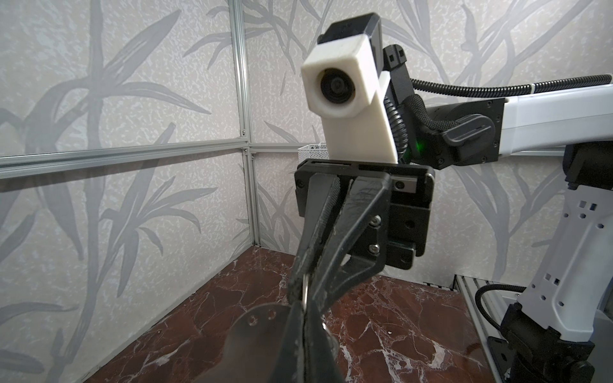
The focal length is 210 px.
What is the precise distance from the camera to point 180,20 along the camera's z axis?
57.2 centimetres

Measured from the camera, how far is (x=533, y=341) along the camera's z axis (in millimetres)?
315

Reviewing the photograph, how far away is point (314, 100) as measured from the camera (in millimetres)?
119

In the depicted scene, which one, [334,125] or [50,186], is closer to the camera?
[334,125]

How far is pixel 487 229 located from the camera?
60.1 centimetres

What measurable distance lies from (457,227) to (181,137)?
0.83 metres

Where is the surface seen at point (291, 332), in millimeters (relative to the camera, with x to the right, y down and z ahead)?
(-5, 45, 74)

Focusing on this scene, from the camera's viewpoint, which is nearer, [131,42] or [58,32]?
[58,32]

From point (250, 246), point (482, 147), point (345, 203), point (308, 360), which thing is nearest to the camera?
point (308, 360)

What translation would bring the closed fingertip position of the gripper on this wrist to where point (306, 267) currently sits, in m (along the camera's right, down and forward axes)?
(0.002, -0.013, 0.018)

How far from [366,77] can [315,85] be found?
0.03 metres

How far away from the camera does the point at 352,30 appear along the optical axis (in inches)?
4.31

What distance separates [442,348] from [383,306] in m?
0.14

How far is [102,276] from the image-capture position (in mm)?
456

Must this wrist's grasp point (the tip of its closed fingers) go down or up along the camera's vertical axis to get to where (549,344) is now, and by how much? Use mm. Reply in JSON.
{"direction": "down", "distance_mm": 150}

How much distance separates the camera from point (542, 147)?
23.0 cm

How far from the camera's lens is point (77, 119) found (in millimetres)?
406

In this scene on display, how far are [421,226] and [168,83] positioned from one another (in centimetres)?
66.1

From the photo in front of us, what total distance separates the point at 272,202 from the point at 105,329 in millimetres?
557

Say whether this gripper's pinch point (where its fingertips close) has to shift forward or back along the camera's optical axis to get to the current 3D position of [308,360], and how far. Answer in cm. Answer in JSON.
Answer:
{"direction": "back", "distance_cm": 3.1}

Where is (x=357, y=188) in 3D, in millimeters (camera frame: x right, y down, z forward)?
(33, -2, 135)

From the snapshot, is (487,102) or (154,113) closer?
(487,102)

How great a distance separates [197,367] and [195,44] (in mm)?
750

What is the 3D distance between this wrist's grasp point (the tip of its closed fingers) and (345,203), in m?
0.06

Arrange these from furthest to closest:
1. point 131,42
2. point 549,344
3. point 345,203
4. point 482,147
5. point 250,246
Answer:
1. point 250,246
2. point 131,42
3. point 549,344
4. point 482,147
5. point 345,203

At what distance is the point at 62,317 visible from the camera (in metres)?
0.41

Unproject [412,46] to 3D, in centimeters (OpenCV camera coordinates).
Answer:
(28.9, -36.2, 57.6)
